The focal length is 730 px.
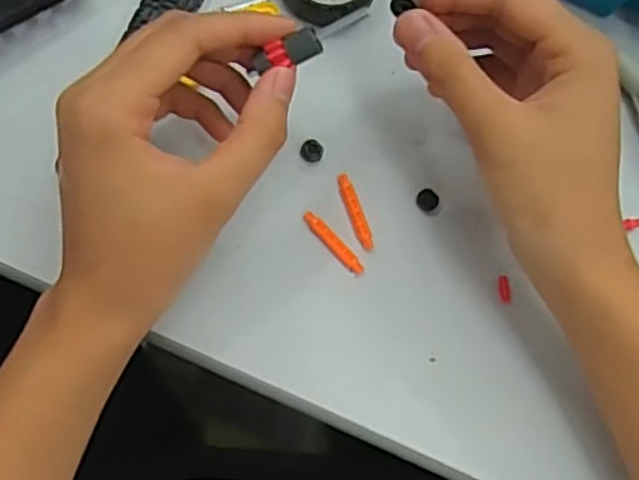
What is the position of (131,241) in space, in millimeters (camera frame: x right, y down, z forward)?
(-69, 1, 274)

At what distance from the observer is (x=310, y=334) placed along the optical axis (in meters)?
0.337

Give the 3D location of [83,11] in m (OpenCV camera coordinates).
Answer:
(-0.114, -0.110, 0.353)

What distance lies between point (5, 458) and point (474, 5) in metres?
0.254

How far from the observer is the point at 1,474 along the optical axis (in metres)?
0.290

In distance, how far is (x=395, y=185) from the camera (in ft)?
1.135

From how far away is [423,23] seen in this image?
0.933 feet

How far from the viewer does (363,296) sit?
339 millimetres

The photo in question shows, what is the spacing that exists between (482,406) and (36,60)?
266 millimetres

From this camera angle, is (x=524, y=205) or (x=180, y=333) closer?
(x=524, y=205)

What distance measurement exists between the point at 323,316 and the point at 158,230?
0.317ft

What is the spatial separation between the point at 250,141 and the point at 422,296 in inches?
4.55

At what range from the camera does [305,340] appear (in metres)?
0.337

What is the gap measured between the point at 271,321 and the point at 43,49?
0.558 feet

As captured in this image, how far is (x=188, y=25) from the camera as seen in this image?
0.267m

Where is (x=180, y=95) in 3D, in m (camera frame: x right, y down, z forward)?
(-0.061, -0.063, 0.321)

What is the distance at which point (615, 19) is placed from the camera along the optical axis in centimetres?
36.7

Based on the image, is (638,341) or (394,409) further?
(394,409)

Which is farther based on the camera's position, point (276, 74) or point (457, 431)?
point (457, 431)

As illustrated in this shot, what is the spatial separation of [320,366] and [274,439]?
276 millimetres

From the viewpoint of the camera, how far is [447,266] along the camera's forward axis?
0.341m
